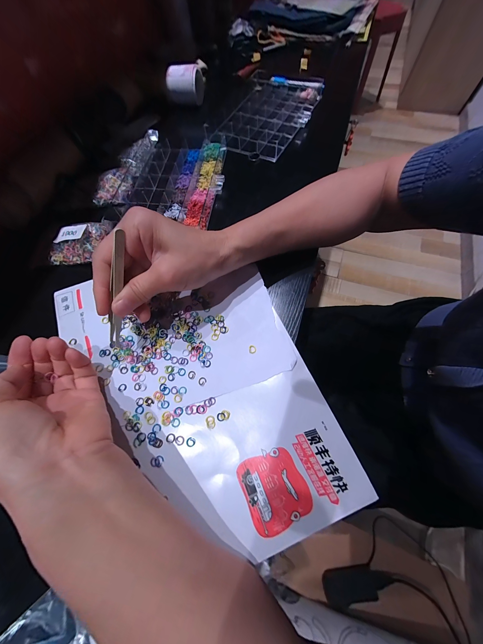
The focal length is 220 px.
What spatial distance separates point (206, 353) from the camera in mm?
236

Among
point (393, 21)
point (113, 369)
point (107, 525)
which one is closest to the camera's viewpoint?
point (107, 525)

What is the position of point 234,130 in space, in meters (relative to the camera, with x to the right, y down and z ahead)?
(-0.012, -0.338, 0.382)

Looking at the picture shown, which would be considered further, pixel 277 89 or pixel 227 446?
pixel 277 89

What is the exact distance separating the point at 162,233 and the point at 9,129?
353mm

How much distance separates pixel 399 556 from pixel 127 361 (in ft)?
2.70

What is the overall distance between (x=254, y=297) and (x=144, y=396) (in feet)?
0.52

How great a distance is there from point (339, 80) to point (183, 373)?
80.3 centimetres

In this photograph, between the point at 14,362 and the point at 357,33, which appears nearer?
the point at 14,362

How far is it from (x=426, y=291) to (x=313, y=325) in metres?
0.94

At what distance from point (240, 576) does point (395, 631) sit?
27.08 inches

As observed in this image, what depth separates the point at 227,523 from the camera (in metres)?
0.18

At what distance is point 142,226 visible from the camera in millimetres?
174

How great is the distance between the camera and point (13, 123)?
12.12 inches

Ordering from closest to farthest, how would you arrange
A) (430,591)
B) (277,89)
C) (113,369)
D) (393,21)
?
(113,369)
(277,89)
(430,591)
(393,21)

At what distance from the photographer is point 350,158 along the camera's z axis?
51.08 inches

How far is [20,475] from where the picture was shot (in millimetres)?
122

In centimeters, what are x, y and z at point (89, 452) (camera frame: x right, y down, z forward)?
(-10.0, 8.6, 14.2)

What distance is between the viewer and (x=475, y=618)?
0.63 metres

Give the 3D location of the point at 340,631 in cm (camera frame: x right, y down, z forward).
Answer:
(21.0, 65.6, 45.8)

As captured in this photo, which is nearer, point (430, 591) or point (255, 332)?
point (255, 332)

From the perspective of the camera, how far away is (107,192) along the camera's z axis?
33.2 cm

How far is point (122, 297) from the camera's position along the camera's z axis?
0.19m
